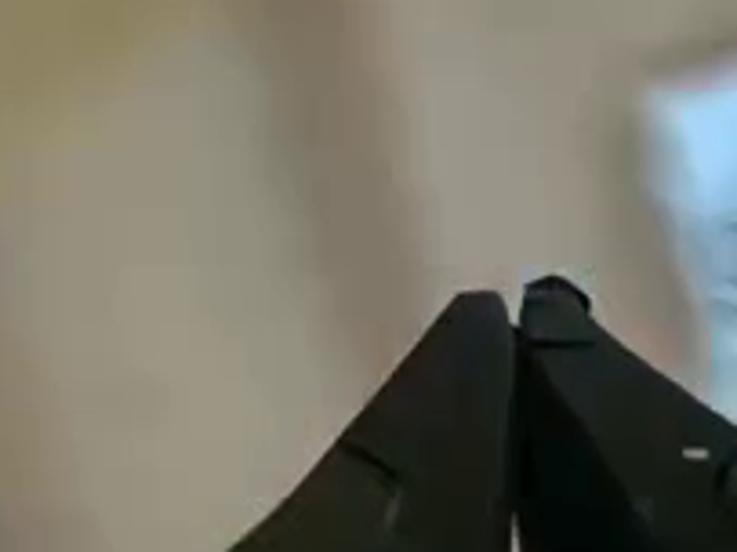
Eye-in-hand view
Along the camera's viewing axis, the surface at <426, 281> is 189 mm out.
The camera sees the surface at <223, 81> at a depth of 176 mm.
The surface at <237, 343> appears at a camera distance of 197 mm.
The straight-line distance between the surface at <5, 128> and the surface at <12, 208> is 13 mm.
